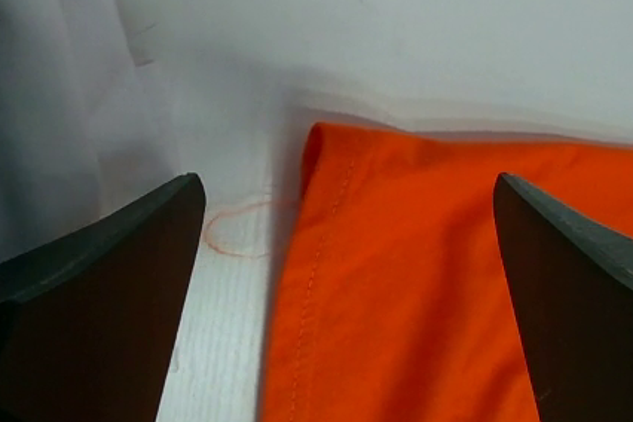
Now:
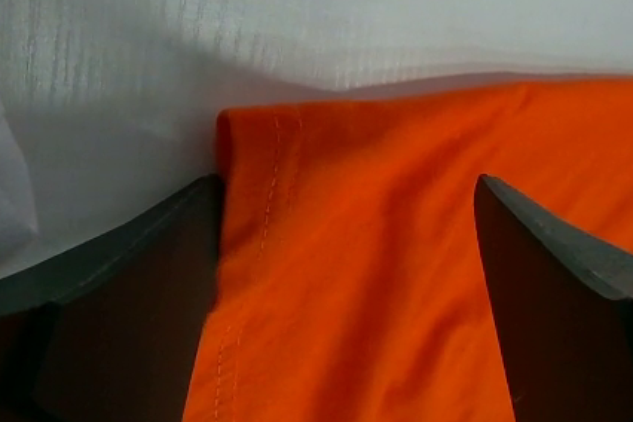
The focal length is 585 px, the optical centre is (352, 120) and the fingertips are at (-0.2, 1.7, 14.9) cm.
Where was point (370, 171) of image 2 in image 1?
[428, 200]
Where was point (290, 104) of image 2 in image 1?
[363, 129]
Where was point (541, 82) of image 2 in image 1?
[593, 145]
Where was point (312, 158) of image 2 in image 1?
[377, 176]
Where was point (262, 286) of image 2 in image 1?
[335, 280]
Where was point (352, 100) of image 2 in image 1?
[415, 136]
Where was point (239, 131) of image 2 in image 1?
[326, 136]
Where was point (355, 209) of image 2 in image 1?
[415, 232]
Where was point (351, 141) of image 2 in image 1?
[412, 167]
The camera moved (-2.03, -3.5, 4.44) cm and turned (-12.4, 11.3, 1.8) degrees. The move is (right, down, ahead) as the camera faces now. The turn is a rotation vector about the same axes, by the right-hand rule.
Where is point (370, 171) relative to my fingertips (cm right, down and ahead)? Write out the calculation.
Match in image 1: (428, 200)
Lens distortion: small
Without the rotation = (428, 200) rotated by (12.4, -11.3, -1.8) degrees = (312, 72)
Parallax in y = 72 − 171 = -99 px
Pixels from centre = 72 − 120 = -48 px
Depth = (focal length × move down − pixels from centre × move ahead) / parallax = (585 × (-3.5) − (-48) × 4.44) / (-99) = (-2047.5 − (-213.12)) / (-99) = -1834.38 / (-99) = 18.5 cm
Right of the camera = (x − centre x) × depth / focal length = (370 − 352) × 18.5 / 585 = 0.6 cm
Down from the camera = (y − centre y) × depth / focal length = (171 − 120) × 18.5 / 585 = 1.6 cm
From the fingertips = (right, down, depth) − fingertips = (0.6, 1.6, 18.5) − (-0.2, 1.7, 14.9) = (0.8, -0.1, 3.6) cm
Between the fingers? no
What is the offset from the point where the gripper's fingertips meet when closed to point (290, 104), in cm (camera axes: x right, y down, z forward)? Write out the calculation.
Match in image 1: (363, 129)
Lens distortion: small
Without the rotation = (363, 129) rotated by (12.4, -11.3, -1.8) degrees = (243, 1)
Parallax in y = 1 − 104 = -103 px
Pixels from centre = 1 − 120 = -119 px
Depth = (focal length × move down − pixels from centre × move ahead) / parallax = (585 × (-3.5) − (-119) × 4.44) / (-103) = (-2047.5 − (-528.36)) / (-103) = -1519.14 / (-103) = 14.7 cm
Right of the camera = (x − centre x) × depth / focal length = (290 − 352) × 14.7 / 585 = -1.6 cm
Down from the camera = (y − centre y) × depth / focal length = (104 − 120) × 14.7 / 585 = -0.4 cm
From the fingertips = (right, down, depth) − fingertips = (-1.6, -0.4, 14.7) − (-0.2, 1.7, 14.9) = (-1.4, -2.1, -0.2) cm
Between the fingers? no
